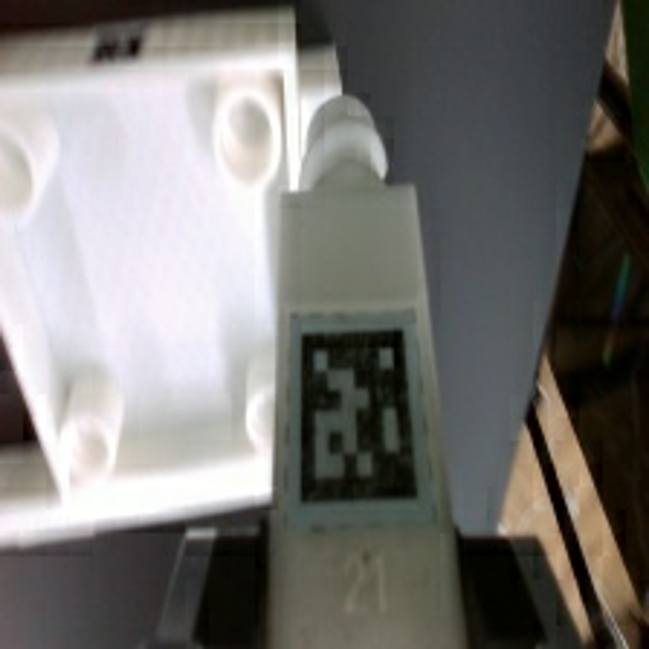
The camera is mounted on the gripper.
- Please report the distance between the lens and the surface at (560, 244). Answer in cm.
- Around 29.8 centimeters.
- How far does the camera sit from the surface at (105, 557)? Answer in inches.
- Around 14.1 inches.
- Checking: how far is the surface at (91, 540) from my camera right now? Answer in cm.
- Around 35.0 centimeters.
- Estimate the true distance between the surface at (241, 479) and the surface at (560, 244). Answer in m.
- Around 0.225 meters.
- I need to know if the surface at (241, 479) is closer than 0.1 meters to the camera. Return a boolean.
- False
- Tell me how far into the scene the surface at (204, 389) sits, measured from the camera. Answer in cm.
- Around 30.2 centimeters.
